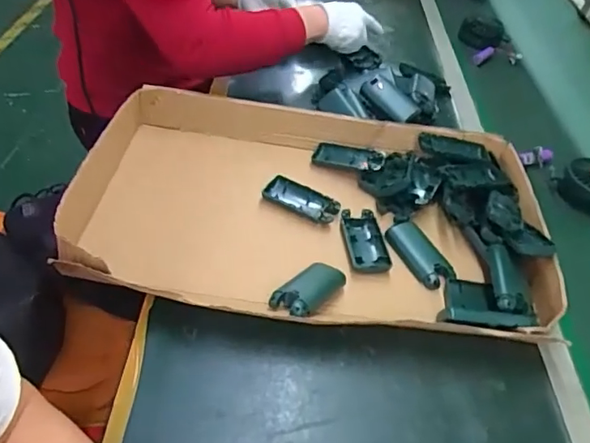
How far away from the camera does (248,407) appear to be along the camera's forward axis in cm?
45.9

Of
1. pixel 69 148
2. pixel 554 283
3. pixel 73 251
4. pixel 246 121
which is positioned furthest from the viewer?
pixel 69 148

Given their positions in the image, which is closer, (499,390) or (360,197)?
(499,390)

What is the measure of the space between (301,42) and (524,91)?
0.465m

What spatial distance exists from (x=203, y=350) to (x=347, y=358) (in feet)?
0.451

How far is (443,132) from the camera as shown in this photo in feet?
2.303

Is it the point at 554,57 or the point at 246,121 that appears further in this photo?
the point at 554,57

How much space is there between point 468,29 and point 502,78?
0.419ft

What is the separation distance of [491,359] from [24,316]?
0.522 meters

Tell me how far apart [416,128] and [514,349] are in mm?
315

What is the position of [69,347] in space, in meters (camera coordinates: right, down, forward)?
(-0.270, 0.151, 0.624)

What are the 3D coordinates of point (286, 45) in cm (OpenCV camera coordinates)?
(-1.3, -27.5, 81.4)

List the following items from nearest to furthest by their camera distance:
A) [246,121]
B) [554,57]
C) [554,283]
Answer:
[554,283], [246,121], [554,57]

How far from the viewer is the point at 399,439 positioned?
0.453 metres

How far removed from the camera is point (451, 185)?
0.639 meters

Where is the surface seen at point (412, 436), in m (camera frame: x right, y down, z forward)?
(0.102, 0.188, 0.456)

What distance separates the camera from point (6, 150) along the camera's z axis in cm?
163.6

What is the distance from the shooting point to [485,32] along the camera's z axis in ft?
3.452

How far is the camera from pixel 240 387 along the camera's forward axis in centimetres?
47.1

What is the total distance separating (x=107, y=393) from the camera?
2.023 feet

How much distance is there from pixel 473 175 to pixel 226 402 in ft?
1.370

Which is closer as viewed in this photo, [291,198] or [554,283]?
[554,283]

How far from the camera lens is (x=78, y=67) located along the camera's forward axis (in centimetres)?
87.4
